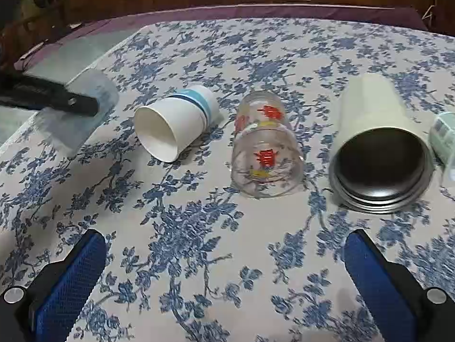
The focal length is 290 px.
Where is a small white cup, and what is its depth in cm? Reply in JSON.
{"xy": [167, 125], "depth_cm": 30.6}
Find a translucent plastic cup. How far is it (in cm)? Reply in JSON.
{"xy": [268, 162], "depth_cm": 30.1}
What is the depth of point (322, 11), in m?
1.018
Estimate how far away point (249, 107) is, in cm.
29.2
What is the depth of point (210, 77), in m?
0.471
